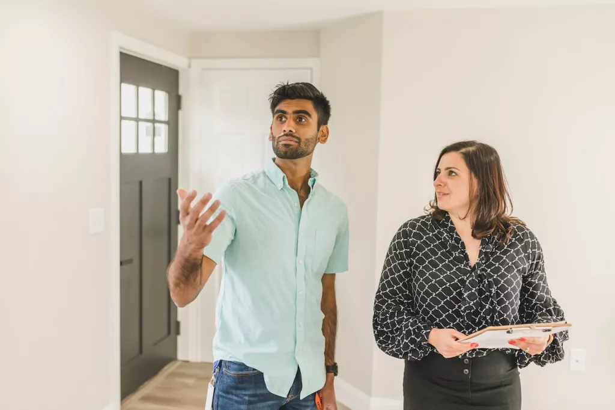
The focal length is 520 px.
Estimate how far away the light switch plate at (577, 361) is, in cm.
276.6
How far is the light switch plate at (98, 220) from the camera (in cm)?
254.9
